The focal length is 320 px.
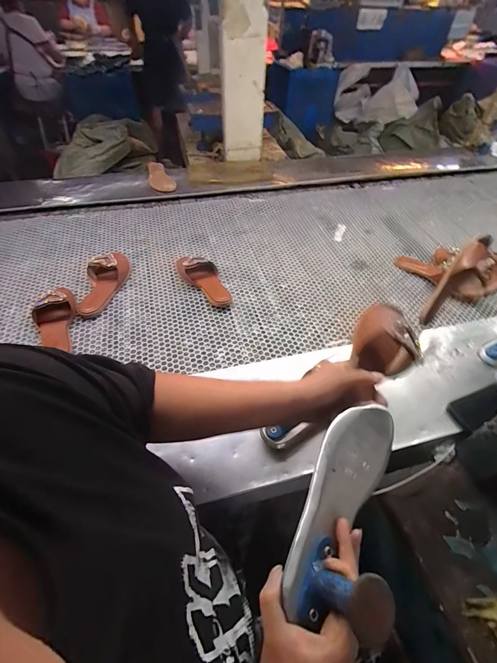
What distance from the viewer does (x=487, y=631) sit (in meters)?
0.431

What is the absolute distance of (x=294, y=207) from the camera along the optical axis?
1219 mm

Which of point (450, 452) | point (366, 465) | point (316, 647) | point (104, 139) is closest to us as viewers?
point (316, 647)

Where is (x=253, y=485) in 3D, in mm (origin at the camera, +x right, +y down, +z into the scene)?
(7, 254, 521)

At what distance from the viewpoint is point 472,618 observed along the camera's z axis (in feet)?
1.451

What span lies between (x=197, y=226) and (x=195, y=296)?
13.93 inches

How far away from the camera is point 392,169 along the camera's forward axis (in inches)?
53.76

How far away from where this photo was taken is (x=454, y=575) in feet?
1.560

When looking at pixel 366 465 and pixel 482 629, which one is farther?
pixel 482 629

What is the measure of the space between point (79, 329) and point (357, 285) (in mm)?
764

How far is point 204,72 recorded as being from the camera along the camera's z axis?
177.2cm

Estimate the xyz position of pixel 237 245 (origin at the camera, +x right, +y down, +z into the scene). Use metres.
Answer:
(-0.035, -0.283, 1.045)

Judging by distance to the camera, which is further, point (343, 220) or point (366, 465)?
point (343, 220)

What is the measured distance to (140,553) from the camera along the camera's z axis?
0.702ft

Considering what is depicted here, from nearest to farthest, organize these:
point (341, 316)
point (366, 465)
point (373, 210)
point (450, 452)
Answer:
point (366, 465) < point (450, 452) < point (341, 316) < point (373, 210)

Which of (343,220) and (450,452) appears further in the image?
(343,220)

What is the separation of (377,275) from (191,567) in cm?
90.5

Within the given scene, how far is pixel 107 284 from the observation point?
0.891 meters

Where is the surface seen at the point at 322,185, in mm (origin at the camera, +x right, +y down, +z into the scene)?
(307, -607, 1318)

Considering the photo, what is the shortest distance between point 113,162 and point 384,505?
214.1cm

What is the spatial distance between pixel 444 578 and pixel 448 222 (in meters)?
1.157

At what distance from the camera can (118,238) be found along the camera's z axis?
3.504 ft

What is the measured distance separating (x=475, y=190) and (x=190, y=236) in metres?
1.085
